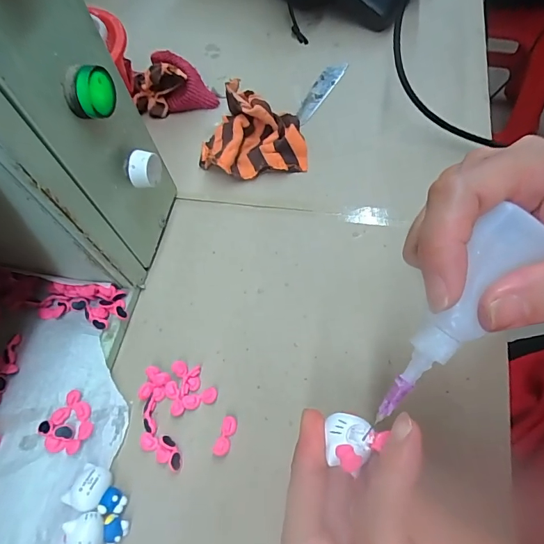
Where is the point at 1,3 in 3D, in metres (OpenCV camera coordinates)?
(-0.121, -0.121, 0.189)

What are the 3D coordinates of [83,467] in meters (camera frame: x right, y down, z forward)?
(-0.120, 0.125, 0.268)

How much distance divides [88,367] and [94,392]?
0.018 metres

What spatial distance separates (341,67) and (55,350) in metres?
0.383

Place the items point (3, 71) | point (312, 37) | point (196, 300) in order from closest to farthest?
point (3, 71) < point (196, 300) < point (312, 37)

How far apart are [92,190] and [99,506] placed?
0.634 feet

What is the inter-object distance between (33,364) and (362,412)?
231mm

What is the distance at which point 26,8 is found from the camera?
20.1cm

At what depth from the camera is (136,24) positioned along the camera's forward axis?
0.604m

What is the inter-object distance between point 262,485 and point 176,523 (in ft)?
0.187

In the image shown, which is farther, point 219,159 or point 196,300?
point 219,159

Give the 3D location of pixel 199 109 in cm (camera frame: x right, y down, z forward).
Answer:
(-7.5, -16.8, 43.5)

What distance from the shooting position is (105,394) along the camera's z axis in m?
0.293

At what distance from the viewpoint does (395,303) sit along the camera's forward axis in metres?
0.307

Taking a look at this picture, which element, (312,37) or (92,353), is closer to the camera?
(92,353)

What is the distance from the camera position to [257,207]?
369 mm

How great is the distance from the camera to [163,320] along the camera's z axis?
0.325 meters

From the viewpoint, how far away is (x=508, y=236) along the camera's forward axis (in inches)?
5.87

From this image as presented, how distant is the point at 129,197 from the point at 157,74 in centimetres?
17.9

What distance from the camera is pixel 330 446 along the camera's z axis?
0.562 ft

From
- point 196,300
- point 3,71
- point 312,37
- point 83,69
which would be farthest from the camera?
point 312,37

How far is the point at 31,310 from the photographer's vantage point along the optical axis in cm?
31.9

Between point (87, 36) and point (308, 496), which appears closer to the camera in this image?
point (308, 496)
